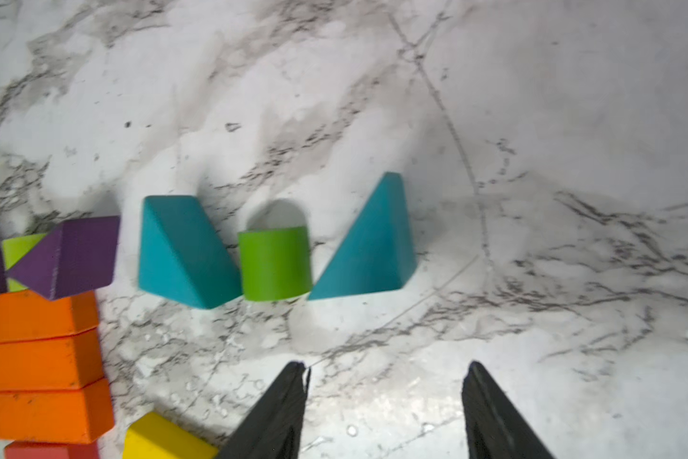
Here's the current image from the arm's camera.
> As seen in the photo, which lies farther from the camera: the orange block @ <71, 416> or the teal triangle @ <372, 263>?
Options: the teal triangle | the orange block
the orange block
